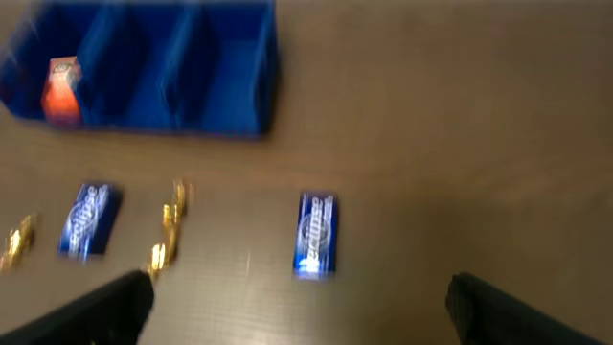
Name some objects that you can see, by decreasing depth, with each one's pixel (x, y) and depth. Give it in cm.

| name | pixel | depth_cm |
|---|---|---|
| blue compartment tray | [207, 67] | 40.0 |
| gold wrapped candy | [19, 240] | 34.3 |
| gold wrapped candy | [163, 254] | 32.6 |
| blue candy packet | [88, 226] | 31.9 |
| blue candy packet | [314, 253] | 29.4 |

